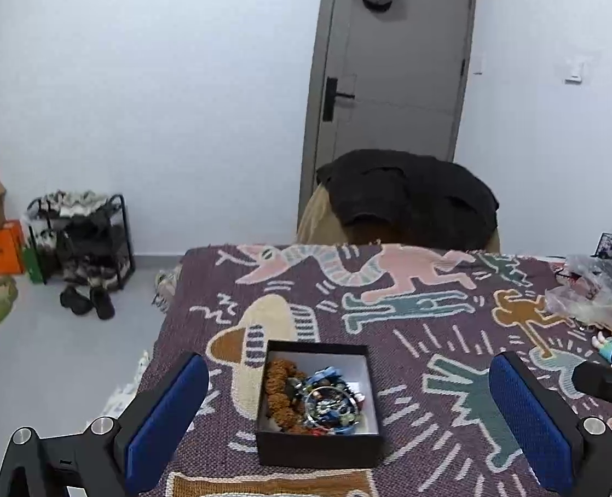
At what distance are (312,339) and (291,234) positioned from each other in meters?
1.535

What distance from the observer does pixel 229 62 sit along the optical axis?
1.481 metres

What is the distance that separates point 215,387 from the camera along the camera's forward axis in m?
0.335

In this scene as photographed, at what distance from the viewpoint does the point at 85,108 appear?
1453mm

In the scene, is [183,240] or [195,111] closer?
[195,111]

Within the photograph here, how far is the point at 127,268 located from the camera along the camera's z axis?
1786mm

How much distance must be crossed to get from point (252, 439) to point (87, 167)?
6.226ft

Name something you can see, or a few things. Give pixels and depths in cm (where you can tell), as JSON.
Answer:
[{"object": "brown bead bracelet", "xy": [282, 384]}, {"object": "black jacket", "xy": [410, 198], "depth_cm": 79.9}, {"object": "black jewelry box", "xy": [320, 450], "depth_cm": 23.9}]

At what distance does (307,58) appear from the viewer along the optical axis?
151.4 cm

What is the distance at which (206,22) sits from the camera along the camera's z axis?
53.93 inches

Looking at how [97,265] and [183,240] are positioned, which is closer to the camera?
[97,265]

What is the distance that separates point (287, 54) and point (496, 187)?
1.227 meters

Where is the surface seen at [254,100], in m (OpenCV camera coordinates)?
(-0.275, -0.746, 1.587)

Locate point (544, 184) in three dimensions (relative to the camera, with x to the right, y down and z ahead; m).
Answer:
(0.945, -0.266, 1.085)

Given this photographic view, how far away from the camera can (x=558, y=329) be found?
43.8 cm

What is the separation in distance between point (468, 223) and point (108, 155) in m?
1.775

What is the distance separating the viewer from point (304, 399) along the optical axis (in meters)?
0.290

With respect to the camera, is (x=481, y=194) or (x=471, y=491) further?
(x=481, y=194)
